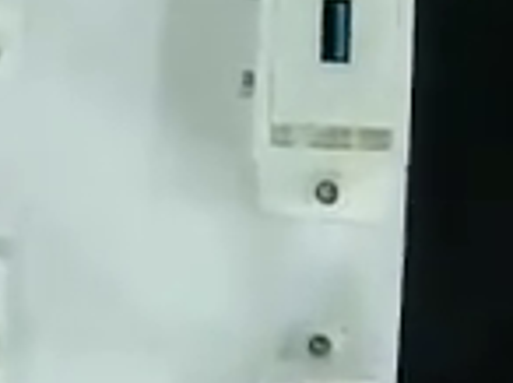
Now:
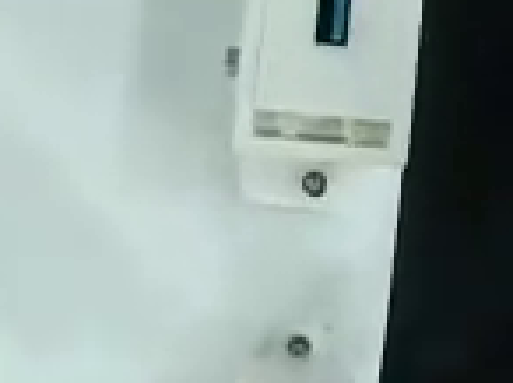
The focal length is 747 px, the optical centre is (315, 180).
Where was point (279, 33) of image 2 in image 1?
[288, 54]
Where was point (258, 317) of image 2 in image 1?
[281, 319]
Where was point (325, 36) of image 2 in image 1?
[329, 55]
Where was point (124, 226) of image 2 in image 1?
[156, 241]
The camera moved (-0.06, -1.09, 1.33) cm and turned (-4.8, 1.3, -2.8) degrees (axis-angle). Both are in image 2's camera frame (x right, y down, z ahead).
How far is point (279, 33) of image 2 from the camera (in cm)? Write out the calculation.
In image 1: (288, 54)
Lens distortion: small
With the camera's turn undone = (288, 54) rotated by (4.8, -1.3, 2.8) degrees = (278, -13)
Shift in y = -13 − 33 = -46 px
Pixels from centre = -13 − 180 = -193 px
Depth = (focal length × move down − pixels from centre × move ahead) ÷ shift = (747 × (-1.09) − (-193) × 1.33) ÷ (-46) = (-814.23 − (-256.69)) ÷ (-46) = -557.54 ÷ (-46) = 12.1 cm
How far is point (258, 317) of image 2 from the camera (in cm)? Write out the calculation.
In image 1: (281, 319)
Lens distortion: small
With the camera's turn undone = (281, 319) rotated by (4.8, -1.3, 2.8) degrees = (259, 253)
Shift in y = 253 − 317 = -64 px
Pixels from centre = 253 − 180 = 73 px
Depth = (focal length × move down − pixels from centre × move ahead) ÷ shift = (747 × (-1.09) − 73 × 1.33) ÷ (-64) = (-814.23 − 97.09) ÷ (-64) = -911.32 ÷ (-64) = 14.2 cm
